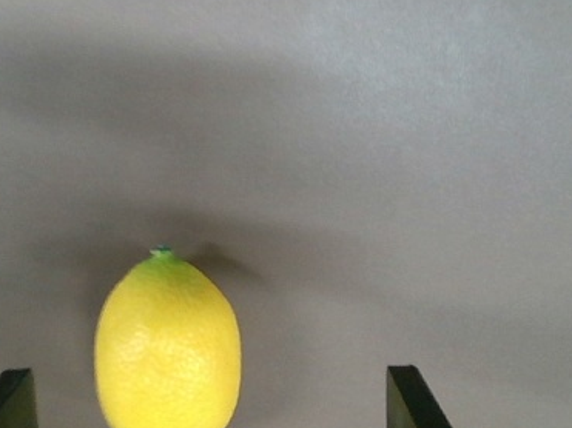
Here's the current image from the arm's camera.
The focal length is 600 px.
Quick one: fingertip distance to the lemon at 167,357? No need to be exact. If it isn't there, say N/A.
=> 45 mm
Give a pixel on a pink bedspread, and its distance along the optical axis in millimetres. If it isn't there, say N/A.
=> N/A
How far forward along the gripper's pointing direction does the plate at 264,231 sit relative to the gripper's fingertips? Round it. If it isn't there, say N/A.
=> N/A
